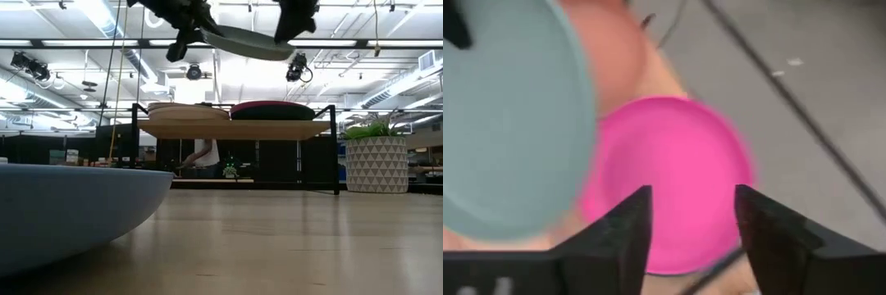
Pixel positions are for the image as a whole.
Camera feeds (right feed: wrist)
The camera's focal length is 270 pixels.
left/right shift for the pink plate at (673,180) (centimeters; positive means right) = -0.9
